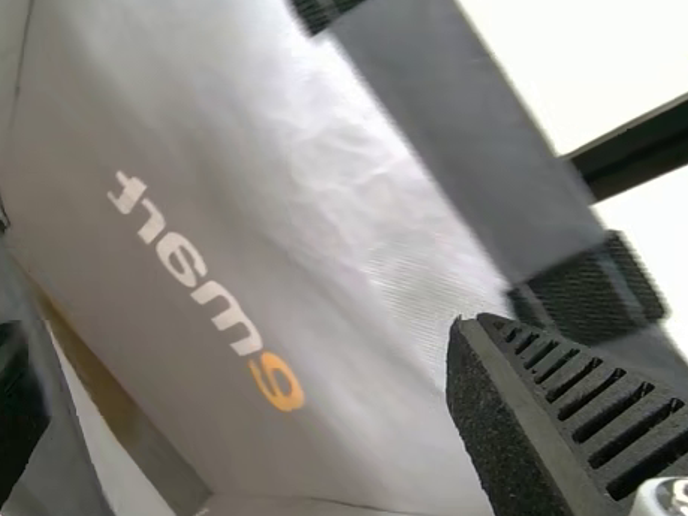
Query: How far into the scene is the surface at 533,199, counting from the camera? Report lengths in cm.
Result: approximately 17.0 cm
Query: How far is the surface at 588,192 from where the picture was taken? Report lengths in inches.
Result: approximately 18.0 in
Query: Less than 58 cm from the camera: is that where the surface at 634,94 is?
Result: yes
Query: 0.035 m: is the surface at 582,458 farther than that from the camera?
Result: yes
